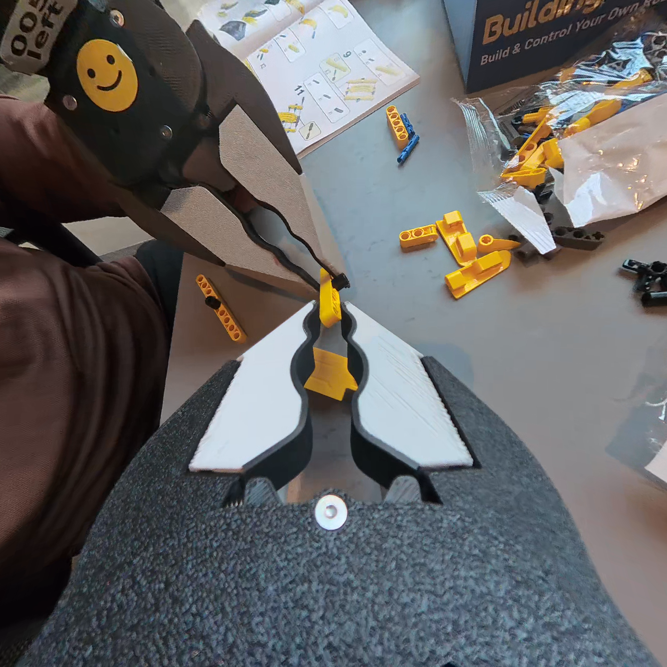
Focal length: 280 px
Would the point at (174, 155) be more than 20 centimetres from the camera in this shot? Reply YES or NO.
NO.
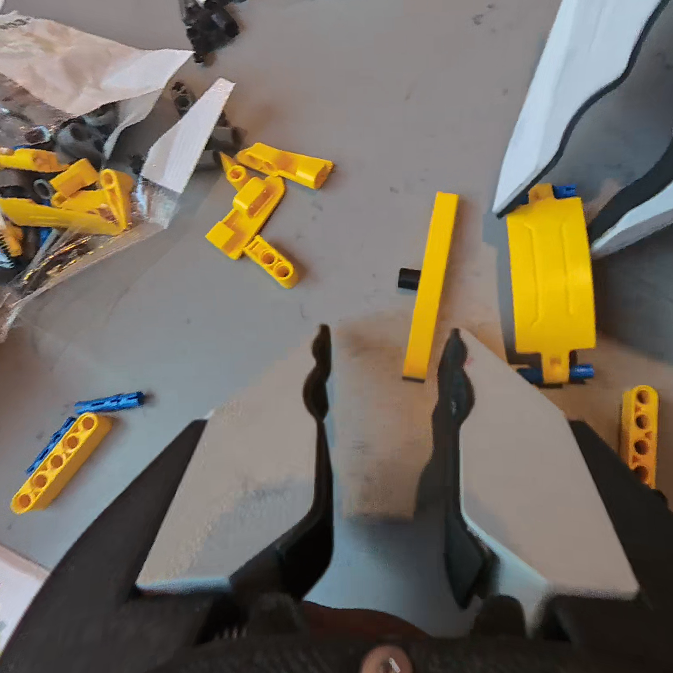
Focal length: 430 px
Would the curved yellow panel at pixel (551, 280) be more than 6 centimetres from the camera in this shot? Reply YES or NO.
YES.
